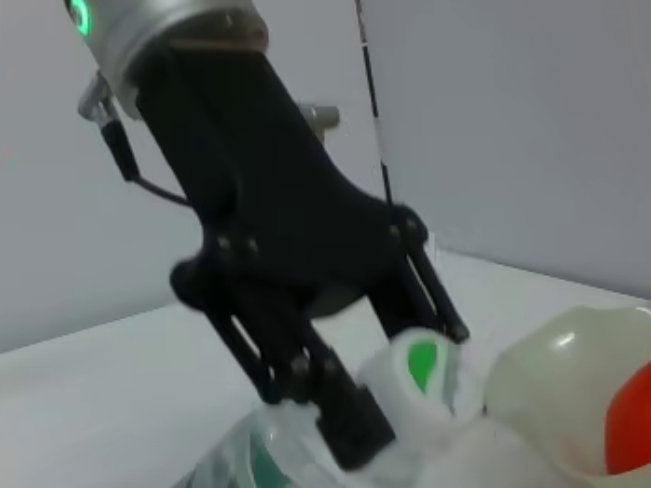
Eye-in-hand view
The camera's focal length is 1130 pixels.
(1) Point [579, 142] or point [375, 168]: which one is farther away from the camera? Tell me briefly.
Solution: Of point [579, 142] and point [375, 168], the more remote from the camera is point [375, 168].
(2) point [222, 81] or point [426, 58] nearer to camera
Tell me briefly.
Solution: Depth-wise, of point [222, 81] and point [426, 58], the nearer is point [222, 81].
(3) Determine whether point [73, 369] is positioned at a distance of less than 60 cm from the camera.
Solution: No.
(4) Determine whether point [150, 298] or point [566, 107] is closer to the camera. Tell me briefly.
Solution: Comparing how far point [150, 298] and point [566, 107] are from the camera, the nearer is point [566, 107].
